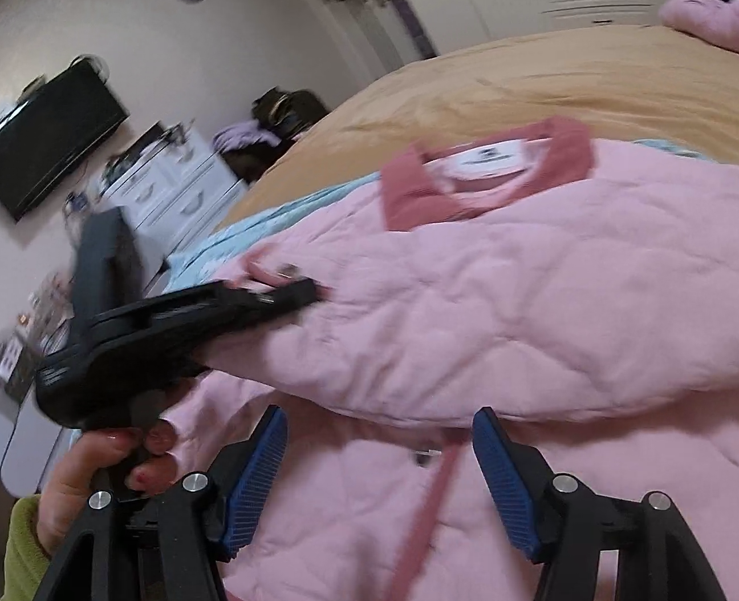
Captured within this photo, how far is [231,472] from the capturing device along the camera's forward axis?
0.259 feet

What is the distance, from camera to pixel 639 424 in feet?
0.41

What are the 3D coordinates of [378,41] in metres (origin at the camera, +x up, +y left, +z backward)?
(2.178, -0.057, -2.348)

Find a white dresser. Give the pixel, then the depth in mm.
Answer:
(171, 184), 1302 mm

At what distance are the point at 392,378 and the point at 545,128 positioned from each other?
32.5 centimetres

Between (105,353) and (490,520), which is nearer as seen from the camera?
(105,353)

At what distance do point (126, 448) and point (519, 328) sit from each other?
196 mm

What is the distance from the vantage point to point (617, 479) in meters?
0.11

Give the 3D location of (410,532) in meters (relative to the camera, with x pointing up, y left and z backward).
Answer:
(-0.116, -0.020, -0.147)

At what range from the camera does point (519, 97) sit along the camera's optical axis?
0.51 metres

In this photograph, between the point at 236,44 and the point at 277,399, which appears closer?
the point at 277,399

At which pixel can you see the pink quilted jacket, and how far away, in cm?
(553, 304), 15.0 cm

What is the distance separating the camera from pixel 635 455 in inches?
4.58

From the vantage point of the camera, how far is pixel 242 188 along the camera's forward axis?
1.57m

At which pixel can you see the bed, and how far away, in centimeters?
[581, 71], 51.6 centimeters

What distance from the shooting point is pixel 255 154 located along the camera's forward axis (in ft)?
5.08

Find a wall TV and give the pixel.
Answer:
(47, 133)

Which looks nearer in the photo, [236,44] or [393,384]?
[393,384]

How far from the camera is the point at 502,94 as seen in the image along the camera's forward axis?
554 mm

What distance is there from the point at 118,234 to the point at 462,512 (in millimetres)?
226

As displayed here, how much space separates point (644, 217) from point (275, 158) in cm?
169.7
